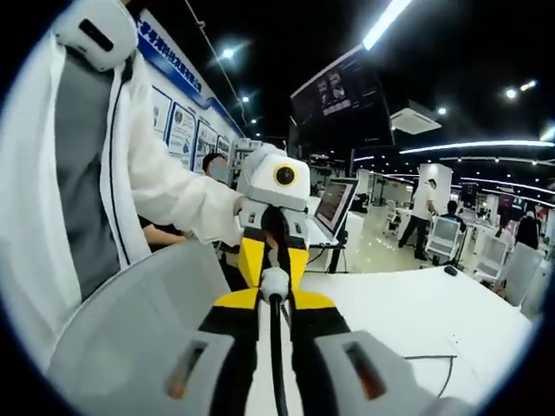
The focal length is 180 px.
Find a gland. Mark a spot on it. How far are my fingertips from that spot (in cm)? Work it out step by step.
Where the fingertips would meet: at (282, 292), depth ≈ 12.5 cm
Gland: at (275, 281), depth ≈ 11.9 cm
Forward = object depth - fingertip depth = 11.9 - 12.5 = -0.6 cm
Right of the fingertips ≈ -0.5 cm
Down from the fingertips ≈ -1.2 cm
Straight-line distance = √(forward² + right² + down²) = √((-0.6)² + (-0.5)² + (-1.2)²) = 1.4 cm
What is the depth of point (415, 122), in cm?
230.0
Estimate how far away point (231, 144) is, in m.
4.123
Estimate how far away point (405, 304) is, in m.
0.452
